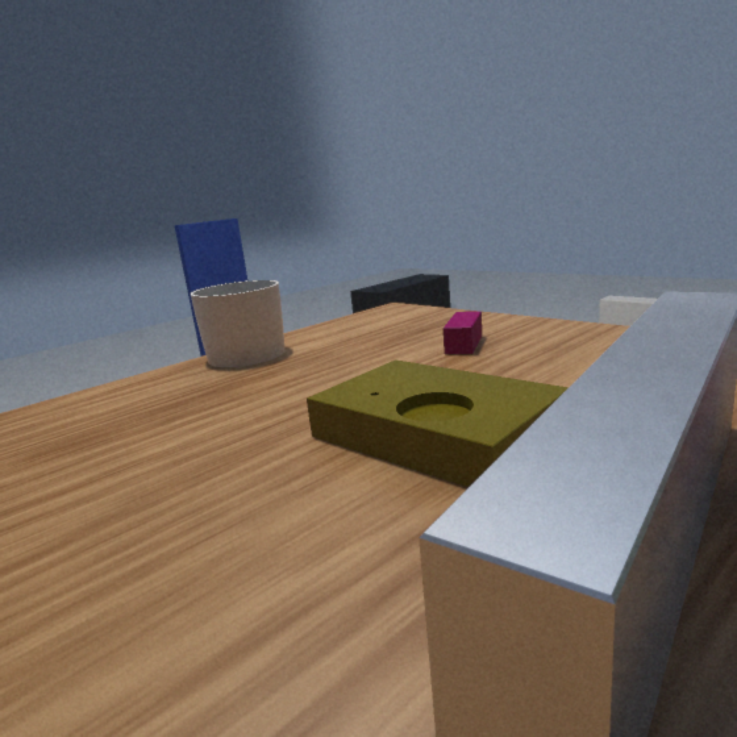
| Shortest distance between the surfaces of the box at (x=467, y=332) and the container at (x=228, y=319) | 15.0 cm |
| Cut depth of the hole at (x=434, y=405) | 0.7 cm |
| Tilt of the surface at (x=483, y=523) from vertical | 90 degrees |
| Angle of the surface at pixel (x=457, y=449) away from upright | 0 degrees |
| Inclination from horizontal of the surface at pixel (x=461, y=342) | 90 degrees |
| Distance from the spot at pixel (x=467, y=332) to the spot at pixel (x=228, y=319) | 20.0 cm |
